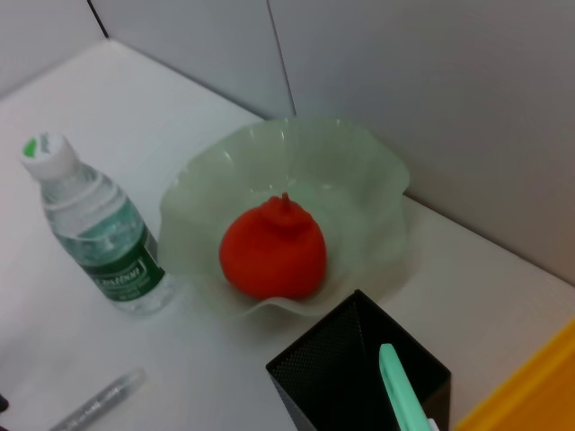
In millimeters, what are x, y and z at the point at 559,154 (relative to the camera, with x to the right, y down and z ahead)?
(170, -39, 350)

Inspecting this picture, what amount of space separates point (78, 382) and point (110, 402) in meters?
0.037

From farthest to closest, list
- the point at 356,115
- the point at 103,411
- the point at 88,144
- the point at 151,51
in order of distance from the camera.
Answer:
the point at 151,51 → the point at 88,144 → the point at 356,115 → the point at 103,411

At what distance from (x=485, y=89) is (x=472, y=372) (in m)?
0.197

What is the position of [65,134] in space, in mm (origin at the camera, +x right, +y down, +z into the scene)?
(-279, -101, 672)

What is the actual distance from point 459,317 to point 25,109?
24.07 inches

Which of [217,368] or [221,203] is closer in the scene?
[217,368]

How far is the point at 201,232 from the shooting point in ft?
1.583

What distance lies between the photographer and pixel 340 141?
0.506 m

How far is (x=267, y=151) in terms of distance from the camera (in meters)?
0.525

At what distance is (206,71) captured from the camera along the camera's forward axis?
2.169ft

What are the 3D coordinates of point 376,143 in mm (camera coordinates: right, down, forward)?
(73, -64, 473)

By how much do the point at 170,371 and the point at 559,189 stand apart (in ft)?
1.039

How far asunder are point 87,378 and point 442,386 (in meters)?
0.295

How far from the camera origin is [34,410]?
17.04 inches

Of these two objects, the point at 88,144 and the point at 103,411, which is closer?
the point at 103,411

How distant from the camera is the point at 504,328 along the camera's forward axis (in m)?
0.407

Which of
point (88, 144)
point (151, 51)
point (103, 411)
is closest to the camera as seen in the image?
point (103, 411)

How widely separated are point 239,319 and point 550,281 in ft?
0.811

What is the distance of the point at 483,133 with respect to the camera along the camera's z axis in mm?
386

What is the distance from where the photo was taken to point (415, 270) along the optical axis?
453 mm

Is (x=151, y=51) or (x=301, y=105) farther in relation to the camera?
(x=151, y=51)

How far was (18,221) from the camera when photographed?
1.915ft
